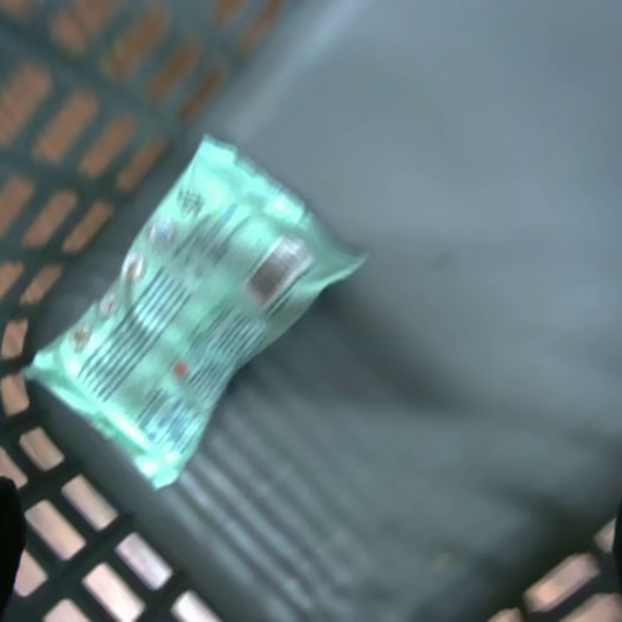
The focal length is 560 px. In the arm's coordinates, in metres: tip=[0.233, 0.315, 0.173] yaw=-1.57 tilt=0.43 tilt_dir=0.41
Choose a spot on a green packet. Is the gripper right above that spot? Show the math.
Green packet: pixel (230, 265)
Where the gripper would land: (373, 368)
Offset right in the picture ≈ -0.057 m
Offset up in the picture ≈ 0.044 m
Picture right, in the arm's axes = (cos(yaw), sin(yaw)) = (cos(-1.57), sin(-1.57)) = (0.001, -1.000)
Picture up, in the arm's axes = (-sin(yaw), cos(yaw)) = (1.000, 0.001)
Move = offset right · picture right + offset up · picture up = -0.057 · (0.001, -1.000) + 0.044 · (1.000, 0.001) = (0.044, 0.057) m
Target = tip + move = (0.233, 0.315) + (0.044, 0.057) = (0.277, 0.372) m
Length of the move = √(0.044² + 0.057²) = 0.072 m
Lined up (within 0.02 m)? 0.072 ≥ 0.02, so no
